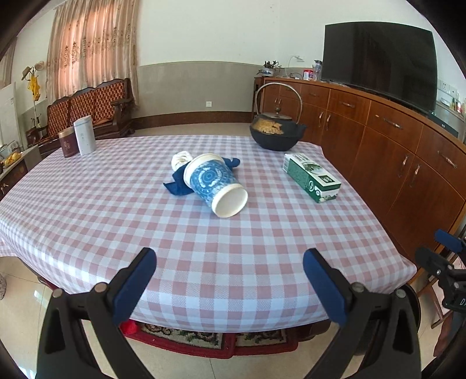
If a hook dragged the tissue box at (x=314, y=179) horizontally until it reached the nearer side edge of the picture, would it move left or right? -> right
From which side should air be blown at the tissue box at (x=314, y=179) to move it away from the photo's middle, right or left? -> left
